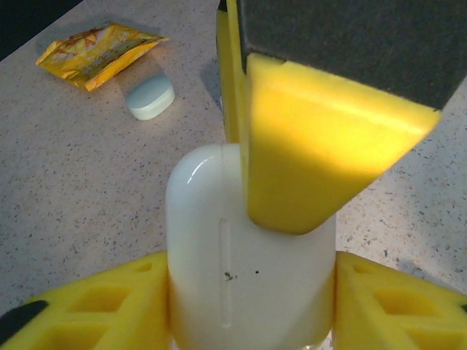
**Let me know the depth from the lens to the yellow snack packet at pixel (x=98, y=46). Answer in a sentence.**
Measured from the camera, the yellow snack packet at pixel (x=98, y=46) is 45.1 cm away.

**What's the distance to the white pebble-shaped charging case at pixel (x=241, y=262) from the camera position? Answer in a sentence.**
Measured from the camera, the white pebble-shaped charging case at pixel (x=241, y=262) is 7.2 cm away.

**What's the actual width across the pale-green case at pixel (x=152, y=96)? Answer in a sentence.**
Width-wise, the pale-green case at pixel (x=152, y=96) comes in at 5.7 cm.

